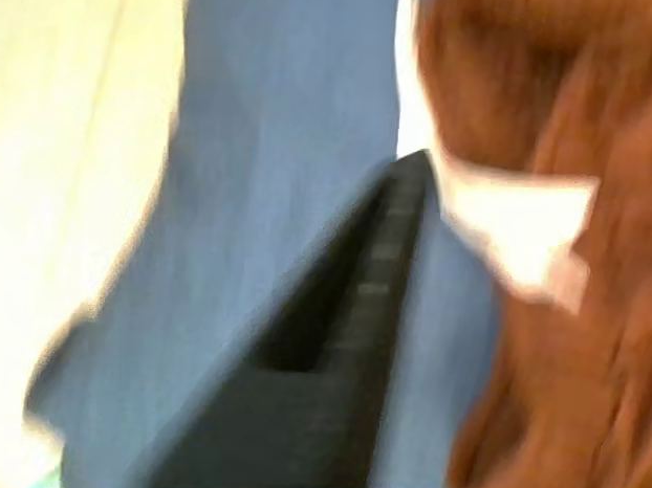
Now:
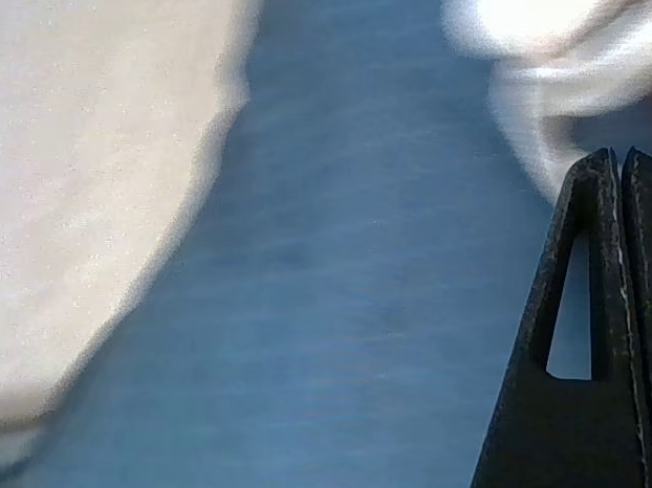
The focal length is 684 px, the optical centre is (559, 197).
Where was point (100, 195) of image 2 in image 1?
out of view
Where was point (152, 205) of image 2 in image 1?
[32, 308]
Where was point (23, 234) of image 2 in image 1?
out of view
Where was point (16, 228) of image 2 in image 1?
out of view
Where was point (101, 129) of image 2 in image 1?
out of view
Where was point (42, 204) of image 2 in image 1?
out of view
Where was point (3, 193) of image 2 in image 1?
out of view
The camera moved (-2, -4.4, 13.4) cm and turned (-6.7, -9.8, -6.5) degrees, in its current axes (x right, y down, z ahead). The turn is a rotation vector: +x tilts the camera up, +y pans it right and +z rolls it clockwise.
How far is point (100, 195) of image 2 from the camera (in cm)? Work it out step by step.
Same point in image 1: out of view, so can't triangulate
Estimated depth ≈ 82.8 cm
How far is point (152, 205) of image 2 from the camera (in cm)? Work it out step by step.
Same point in image 1: (32, 308)
Lens distortion: too large to triangulate
Estimated depth ≈ 82.9 cm
